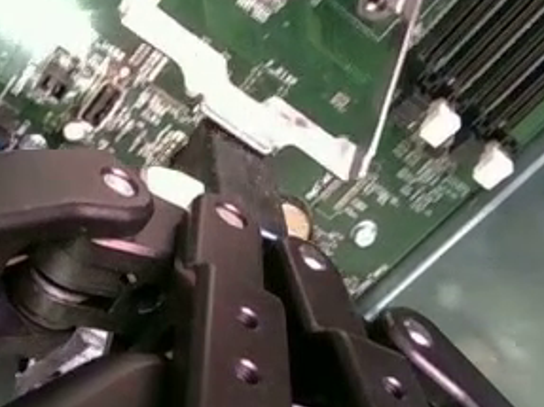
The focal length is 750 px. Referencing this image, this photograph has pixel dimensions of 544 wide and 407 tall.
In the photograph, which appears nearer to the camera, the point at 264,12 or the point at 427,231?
the point at 264,12

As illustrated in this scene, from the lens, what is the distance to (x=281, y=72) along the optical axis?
205 mm

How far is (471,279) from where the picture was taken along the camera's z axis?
21.9 centimetres

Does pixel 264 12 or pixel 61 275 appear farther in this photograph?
pixel 264 12

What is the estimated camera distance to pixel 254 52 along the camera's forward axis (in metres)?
0.20

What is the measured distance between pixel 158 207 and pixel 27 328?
0.106 feet

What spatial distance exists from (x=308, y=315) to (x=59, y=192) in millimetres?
42

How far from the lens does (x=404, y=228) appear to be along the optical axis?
0.771 feet

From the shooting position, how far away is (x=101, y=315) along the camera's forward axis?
0.11 m

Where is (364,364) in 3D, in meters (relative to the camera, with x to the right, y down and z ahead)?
(0.012, 0.022, 0.103)

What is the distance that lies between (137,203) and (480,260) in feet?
0.43

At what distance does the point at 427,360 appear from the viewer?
0.397 ft

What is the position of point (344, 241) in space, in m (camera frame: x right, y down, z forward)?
(0.021, 0.012, 0.235)

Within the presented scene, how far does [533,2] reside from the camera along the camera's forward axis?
0.20 meters

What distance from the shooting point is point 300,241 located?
0.14 meters

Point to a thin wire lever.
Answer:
(383, 112)

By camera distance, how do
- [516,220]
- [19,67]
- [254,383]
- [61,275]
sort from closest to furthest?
[254,383], [61,275], [19,67], [516,220]

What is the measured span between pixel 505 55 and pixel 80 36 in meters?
0.11
